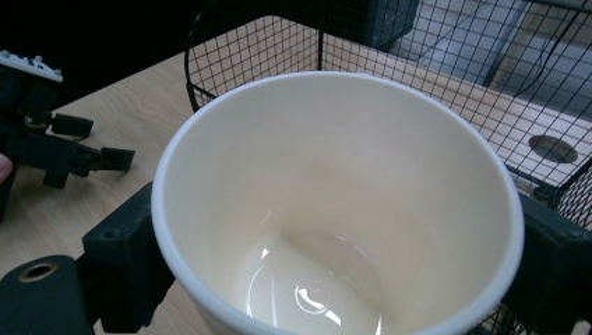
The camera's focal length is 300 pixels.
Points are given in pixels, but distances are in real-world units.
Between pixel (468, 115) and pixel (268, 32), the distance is 0.391m.
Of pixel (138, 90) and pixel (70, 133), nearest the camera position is pixel (70, 133).
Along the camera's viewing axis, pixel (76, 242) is 0.286m out.
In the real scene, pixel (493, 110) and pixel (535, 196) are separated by 0.143m, point to point.
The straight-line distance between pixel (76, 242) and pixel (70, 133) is 0.147m.
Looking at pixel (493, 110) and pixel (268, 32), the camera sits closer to pixel (493, 110).
